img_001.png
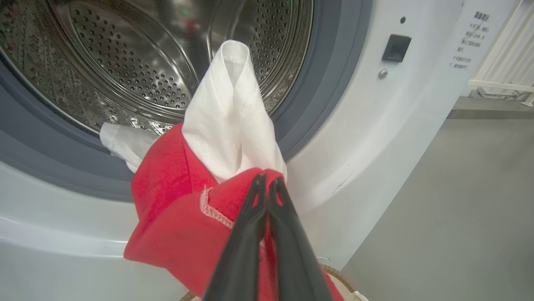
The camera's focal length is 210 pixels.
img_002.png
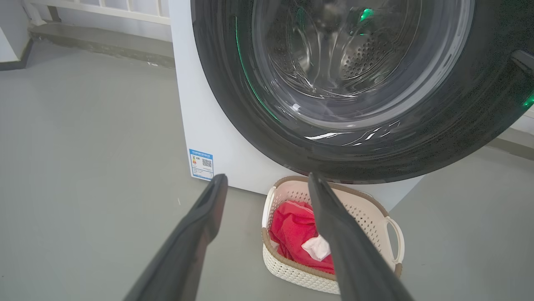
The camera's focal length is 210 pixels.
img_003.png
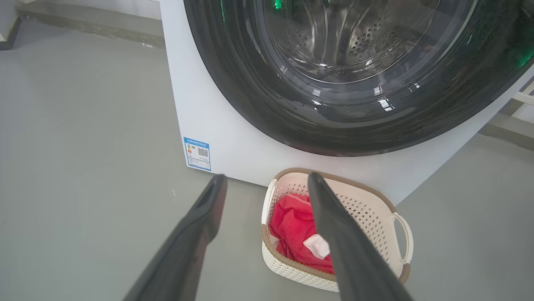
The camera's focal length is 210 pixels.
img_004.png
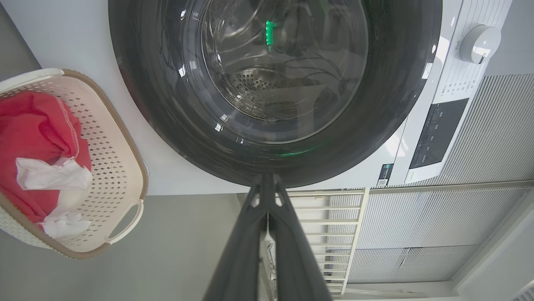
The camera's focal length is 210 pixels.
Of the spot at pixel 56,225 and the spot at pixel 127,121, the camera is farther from the spot at pixel 127,121.
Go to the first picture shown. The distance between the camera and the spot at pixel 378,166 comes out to 225 mm.
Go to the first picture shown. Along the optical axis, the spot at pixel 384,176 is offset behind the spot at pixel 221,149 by 89 mm.
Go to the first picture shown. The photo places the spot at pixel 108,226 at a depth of 208 mm.
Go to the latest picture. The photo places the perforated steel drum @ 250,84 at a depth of 392 mm.
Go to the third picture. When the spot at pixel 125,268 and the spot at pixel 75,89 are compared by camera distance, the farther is the spot at pixel 75,89.
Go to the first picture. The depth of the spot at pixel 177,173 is 157 mm.
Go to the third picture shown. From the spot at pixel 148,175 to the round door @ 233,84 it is 407 mm.
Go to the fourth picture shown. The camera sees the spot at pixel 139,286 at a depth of 585 mm.
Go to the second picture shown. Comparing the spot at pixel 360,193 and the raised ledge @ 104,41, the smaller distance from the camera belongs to the spot at pixel 360,193.
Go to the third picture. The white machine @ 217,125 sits 466 mm from the camera.
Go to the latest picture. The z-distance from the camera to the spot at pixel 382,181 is 460 mm.
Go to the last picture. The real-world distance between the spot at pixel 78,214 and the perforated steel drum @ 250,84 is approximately 406 mm.
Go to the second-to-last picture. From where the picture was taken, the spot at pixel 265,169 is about 536 mm away.
